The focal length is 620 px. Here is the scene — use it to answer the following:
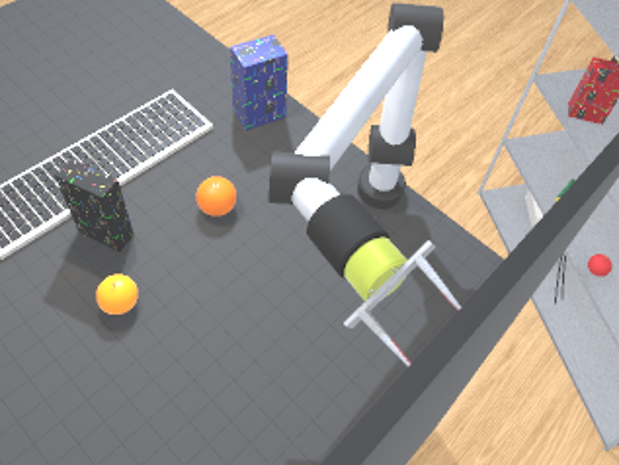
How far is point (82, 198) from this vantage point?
958mm

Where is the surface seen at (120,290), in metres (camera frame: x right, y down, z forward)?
(-0.284, 0.084, 0.962)

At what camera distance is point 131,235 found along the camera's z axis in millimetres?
1069

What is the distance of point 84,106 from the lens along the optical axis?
1.23 m

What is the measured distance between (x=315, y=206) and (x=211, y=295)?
0.36 meters

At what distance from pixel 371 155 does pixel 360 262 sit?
0.39 metres

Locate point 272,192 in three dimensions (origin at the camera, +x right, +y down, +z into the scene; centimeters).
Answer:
(-4.5, -5.0, 75.5)

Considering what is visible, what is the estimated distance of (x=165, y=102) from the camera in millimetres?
1223

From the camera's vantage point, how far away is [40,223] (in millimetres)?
1059

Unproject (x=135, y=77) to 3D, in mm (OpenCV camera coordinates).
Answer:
(-362, -325, 1280)

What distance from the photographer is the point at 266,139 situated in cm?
121.0

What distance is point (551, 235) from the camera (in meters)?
0.56

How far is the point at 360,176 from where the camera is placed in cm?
113.3

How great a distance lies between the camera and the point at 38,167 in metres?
1.12

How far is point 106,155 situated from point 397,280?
2.254 ft
